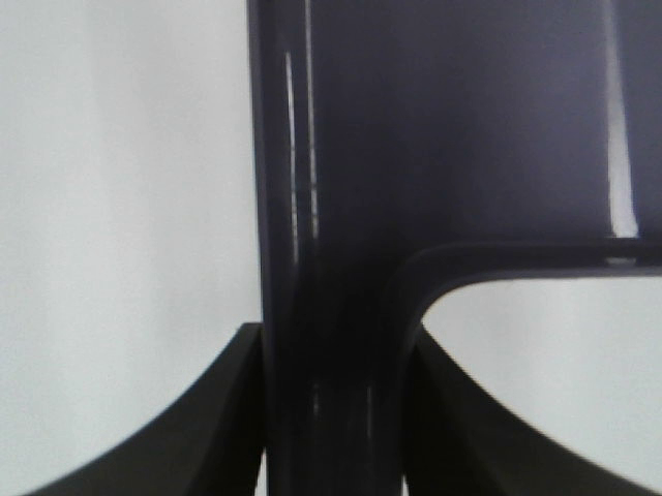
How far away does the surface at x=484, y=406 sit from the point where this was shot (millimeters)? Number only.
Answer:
82
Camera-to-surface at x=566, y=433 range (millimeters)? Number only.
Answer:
239
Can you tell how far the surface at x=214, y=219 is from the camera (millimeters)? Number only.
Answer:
229
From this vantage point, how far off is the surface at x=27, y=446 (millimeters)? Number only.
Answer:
223
